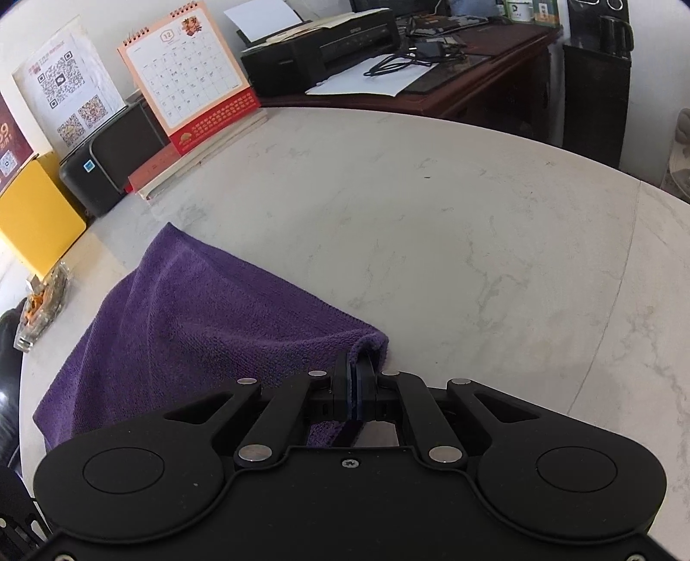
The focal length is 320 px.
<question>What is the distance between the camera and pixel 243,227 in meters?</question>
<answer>0.309</answer>
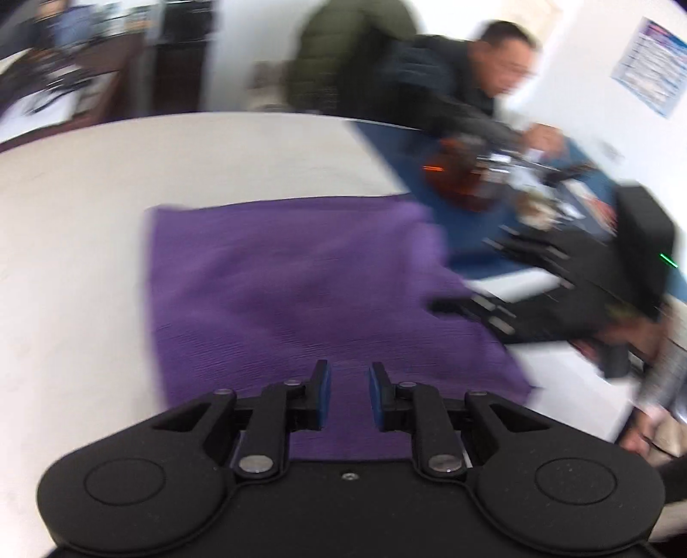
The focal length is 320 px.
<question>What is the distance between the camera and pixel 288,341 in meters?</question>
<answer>0.262</answer>
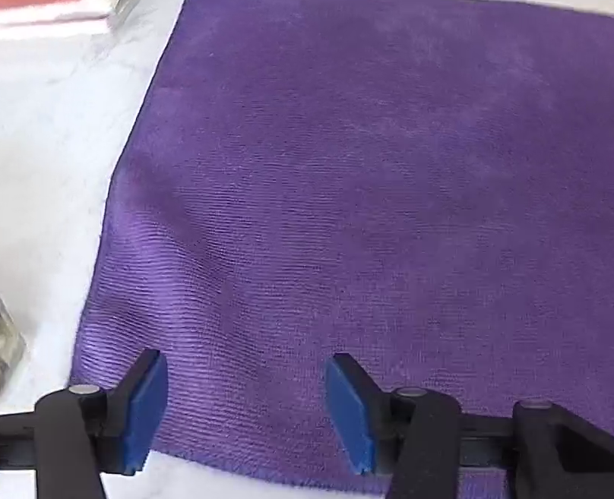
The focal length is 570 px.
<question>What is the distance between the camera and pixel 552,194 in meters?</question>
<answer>0.243</answer>
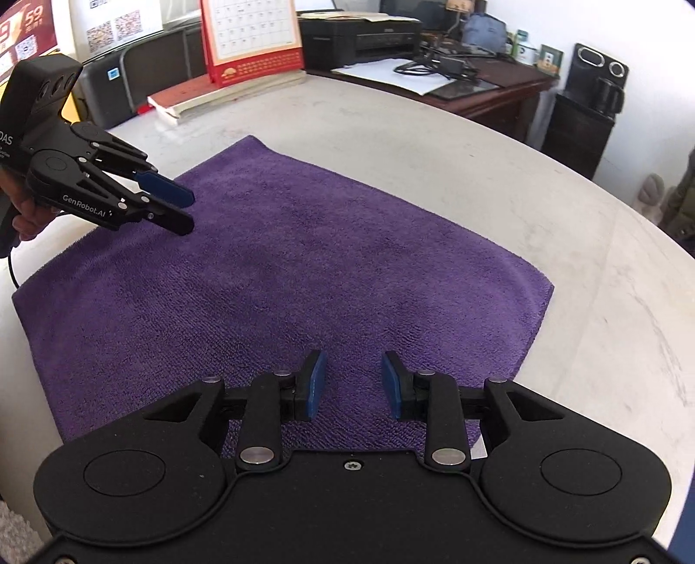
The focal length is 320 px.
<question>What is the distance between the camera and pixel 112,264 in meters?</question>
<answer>0.214</answer>
